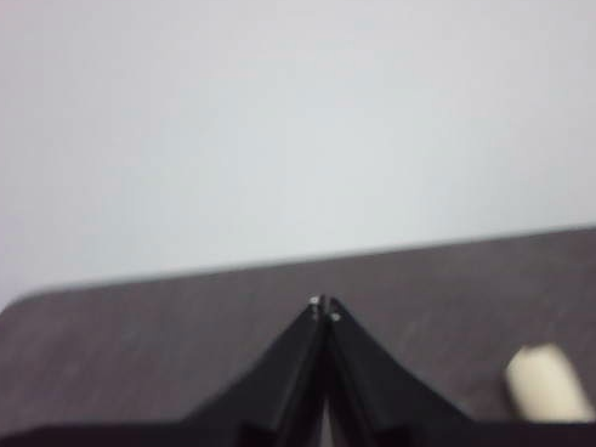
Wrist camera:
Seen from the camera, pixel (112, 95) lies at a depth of 70.0cm.
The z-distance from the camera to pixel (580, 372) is 53.8cm.
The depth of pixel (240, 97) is 71.6cm.
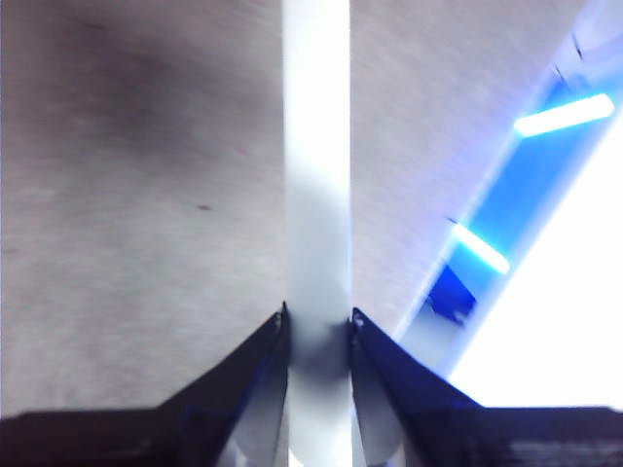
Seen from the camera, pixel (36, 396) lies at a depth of 29.9cm.
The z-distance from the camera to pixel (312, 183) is 11.4cm.
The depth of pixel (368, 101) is 27.0cm.
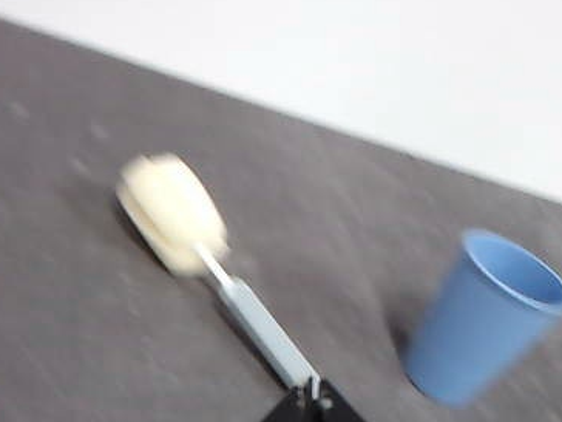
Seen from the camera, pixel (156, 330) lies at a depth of 42.5cm.
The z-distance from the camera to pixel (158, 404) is 37.5cm.
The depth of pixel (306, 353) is 46.9cm.
